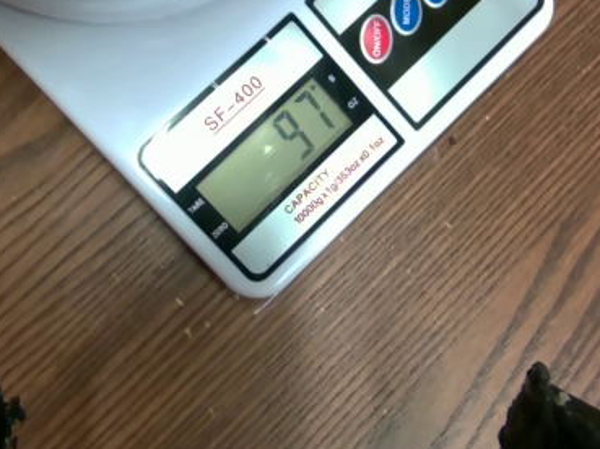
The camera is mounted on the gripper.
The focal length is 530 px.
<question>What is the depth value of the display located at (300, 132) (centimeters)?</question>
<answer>It's roughly 16.8 cm from the lens.</answer>
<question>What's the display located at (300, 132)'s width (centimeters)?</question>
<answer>Somewhere near 2.0 cm.</answer>
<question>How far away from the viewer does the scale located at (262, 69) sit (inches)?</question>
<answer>Roughly 6.5 in from the viewpoint.</answer>
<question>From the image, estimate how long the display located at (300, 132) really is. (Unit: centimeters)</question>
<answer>5.1 cm end to end.</answer>
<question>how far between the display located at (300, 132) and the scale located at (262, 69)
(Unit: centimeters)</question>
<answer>~2.3 cm</answer>
